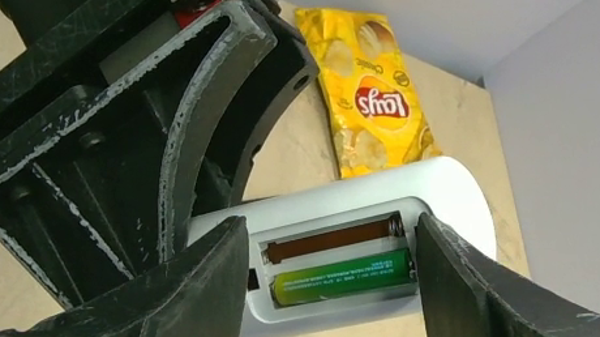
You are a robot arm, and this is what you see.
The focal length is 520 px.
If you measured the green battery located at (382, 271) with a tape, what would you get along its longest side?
4.2 centimeters.

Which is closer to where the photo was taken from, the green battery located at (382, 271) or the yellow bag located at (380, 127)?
The green battery.

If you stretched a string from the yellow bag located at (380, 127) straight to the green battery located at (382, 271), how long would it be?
47.4 centimeters.

